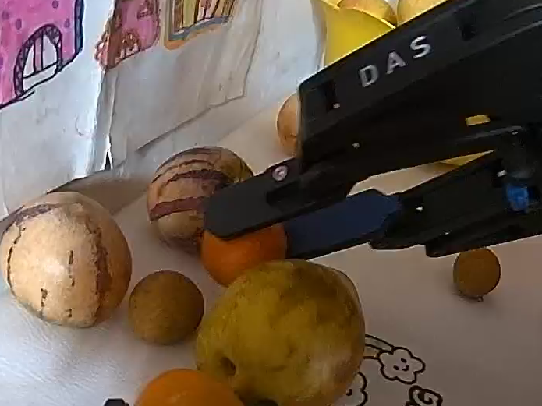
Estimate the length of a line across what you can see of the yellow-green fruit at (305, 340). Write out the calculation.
Real span ~ 4.9 cm
Edge pixels: (211, 308), (361, 360)
Span in pixels = sqrt((361 - 211)**2 + (360 - 308)**2) = 159 px
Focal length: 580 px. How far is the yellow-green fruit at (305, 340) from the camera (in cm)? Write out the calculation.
Distance = focal length * real span / span in pixels = 580 * 4.9 / 159 = 17.9 cm
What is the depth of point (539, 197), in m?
0.153
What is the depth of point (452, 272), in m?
0.277
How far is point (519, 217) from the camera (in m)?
0.167
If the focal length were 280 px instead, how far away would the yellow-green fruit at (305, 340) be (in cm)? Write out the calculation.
Distance = focal length * real span / span in pixels = 280 * 4.9 / 159 = 8.6 cm
